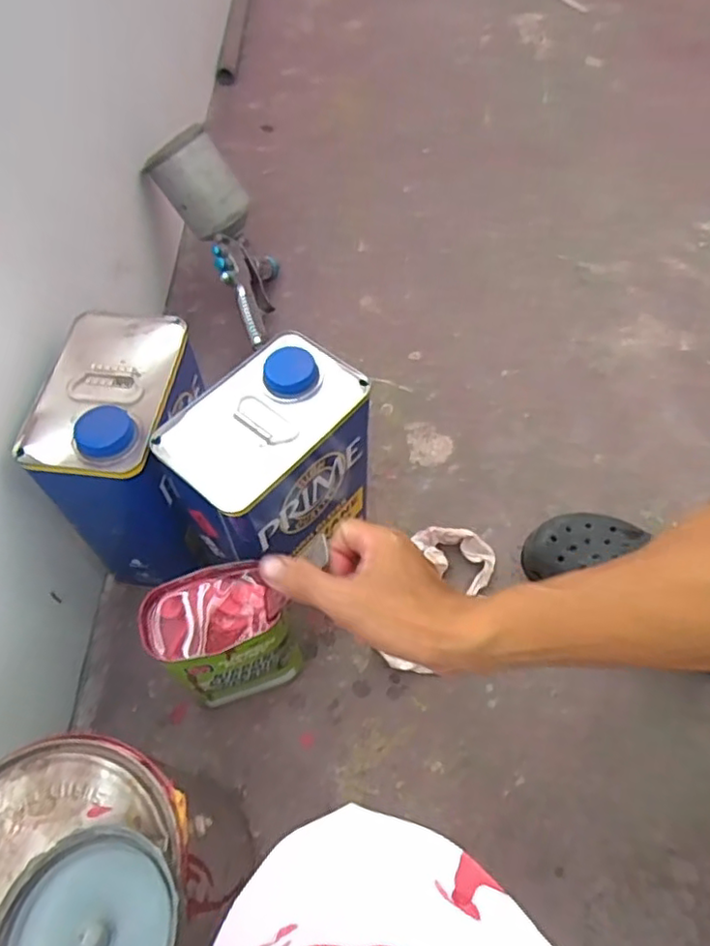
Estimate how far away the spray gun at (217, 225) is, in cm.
84.6
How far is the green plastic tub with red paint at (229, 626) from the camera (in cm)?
57.1
